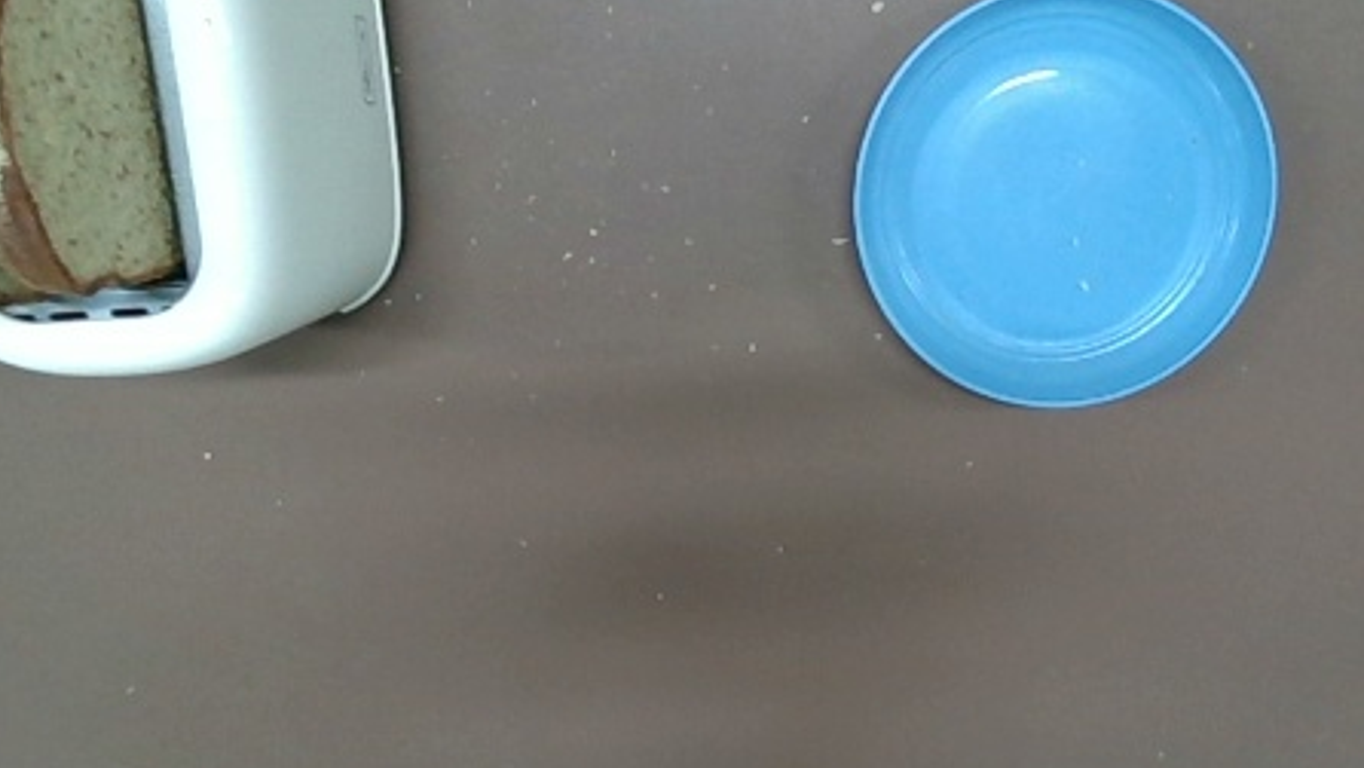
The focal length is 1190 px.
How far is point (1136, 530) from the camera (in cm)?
61.5
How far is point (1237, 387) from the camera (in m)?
0.598
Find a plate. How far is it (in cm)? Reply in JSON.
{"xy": [1065, 203], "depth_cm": 56.8}
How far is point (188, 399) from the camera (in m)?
0.594
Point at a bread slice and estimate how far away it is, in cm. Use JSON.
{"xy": [44, 59], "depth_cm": 35.2}
